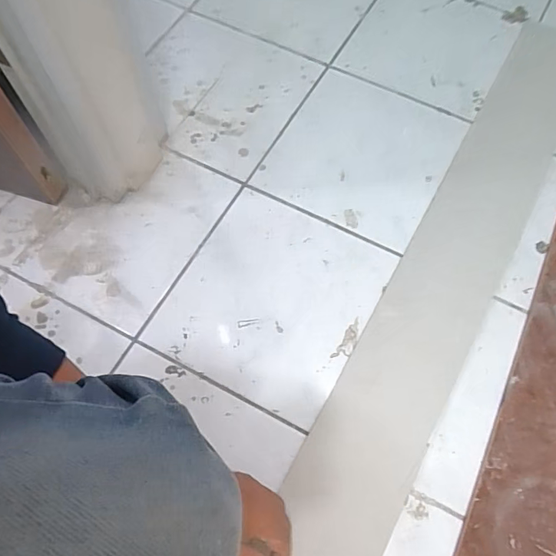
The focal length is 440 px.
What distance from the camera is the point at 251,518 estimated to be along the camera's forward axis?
0.393 m

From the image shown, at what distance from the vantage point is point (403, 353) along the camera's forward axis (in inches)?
22.60

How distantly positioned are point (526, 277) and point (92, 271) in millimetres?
630

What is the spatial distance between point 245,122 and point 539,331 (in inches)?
22.10

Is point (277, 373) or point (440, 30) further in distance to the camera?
point (440, 30)

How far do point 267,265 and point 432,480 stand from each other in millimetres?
363

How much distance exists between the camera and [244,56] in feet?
2.794

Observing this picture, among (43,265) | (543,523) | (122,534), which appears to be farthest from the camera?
(43,265)

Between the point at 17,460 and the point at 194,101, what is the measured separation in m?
0.756

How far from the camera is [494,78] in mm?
831

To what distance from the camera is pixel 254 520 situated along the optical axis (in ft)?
1.290

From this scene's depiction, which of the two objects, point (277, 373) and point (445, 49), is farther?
point (445, 49)

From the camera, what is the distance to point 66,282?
0.629 metres

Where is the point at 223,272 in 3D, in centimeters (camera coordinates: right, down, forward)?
(-7.9, -0.4, 64.1)

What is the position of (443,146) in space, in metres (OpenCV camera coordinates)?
(0.278, -0.215, 0.765)

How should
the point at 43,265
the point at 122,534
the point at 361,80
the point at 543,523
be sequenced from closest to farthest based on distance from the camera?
the point at 122,534, the point at 543,523, the point at 43,265, the point at 361,80

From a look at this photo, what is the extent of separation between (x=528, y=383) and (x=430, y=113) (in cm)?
49.3

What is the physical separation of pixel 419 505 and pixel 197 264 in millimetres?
438

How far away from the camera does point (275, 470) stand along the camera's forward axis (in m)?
0.512

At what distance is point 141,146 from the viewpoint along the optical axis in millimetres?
660

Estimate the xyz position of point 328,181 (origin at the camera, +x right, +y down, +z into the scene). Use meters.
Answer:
(0.081, -0.149, 0.719)

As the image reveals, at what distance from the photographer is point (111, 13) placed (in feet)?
1.780

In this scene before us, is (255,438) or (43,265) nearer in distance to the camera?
(255,438)
